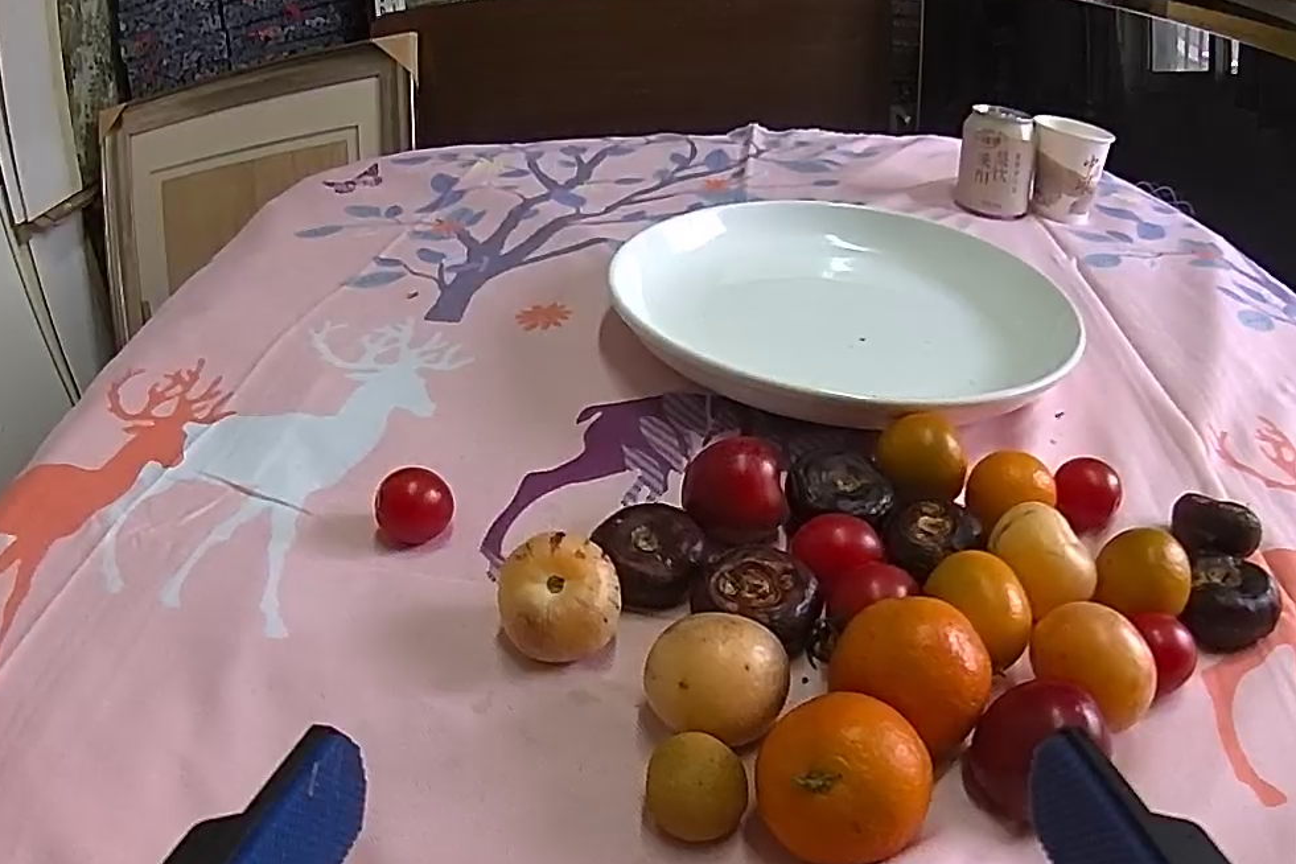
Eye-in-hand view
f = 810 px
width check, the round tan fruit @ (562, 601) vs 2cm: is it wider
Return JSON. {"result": true}
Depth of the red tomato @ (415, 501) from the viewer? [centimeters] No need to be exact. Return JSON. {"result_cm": 29}
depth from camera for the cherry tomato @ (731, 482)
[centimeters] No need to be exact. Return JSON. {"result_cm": 29}
